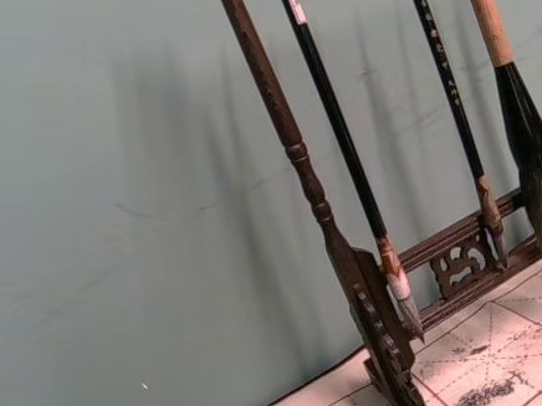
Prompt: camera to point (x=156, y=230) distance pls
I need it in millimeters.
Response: Its depth is about 373 mm.

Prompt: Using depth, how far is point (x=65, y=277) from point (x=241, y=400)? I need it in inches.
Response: 6.7 in or so.

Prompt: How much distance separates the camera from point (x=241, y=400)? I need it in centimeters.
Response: 41.3 cm, roughly.

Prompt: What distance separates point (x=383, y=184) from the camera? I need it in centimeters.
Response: Its depth is about 40.3 cm.

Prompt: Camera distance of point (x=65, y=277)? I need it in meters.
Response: Around 0.366 m.

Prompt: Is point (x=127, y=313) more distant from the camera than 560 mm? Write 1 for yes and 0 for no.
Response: 0

